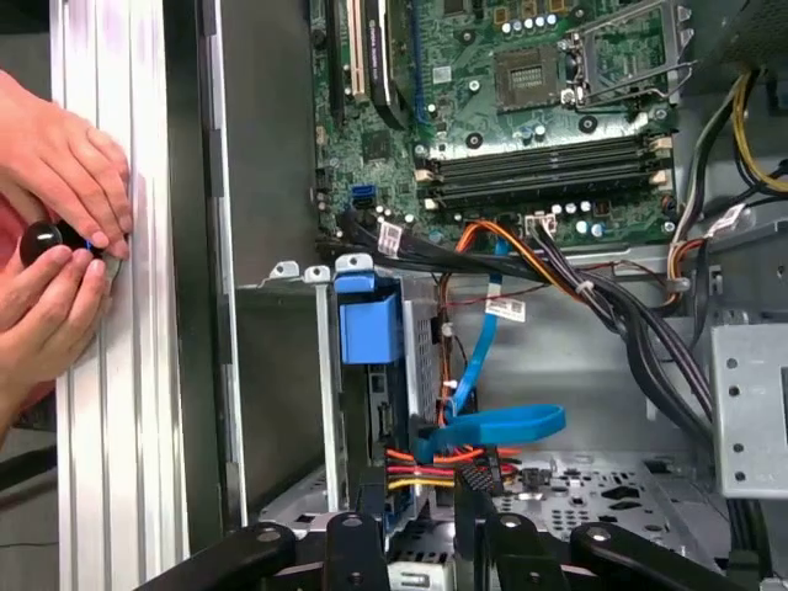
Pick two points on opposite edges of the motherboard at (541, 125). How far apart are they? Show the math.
Real span ~ 25.3 cm
Edges: (315, 125), (675, 125)
Span in pixels = 675 - 315 = 360 px
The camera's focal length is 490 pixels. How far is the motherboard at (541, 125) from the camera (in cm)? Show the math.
Distance from the camera = focal length * real span / span in pixels = 490 * 25.3 / 360 = 34.4 cm
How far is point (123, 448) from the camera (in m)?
0.45
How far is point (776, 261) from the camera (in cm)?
19.0
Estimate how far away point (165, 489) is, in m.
0.44
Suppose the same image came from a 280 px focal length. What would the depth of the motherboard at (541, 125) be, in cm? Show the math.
Distance from the camera = focal length * real span / span in pixels = 280 * 25.3 / 360 = 19.7 cm
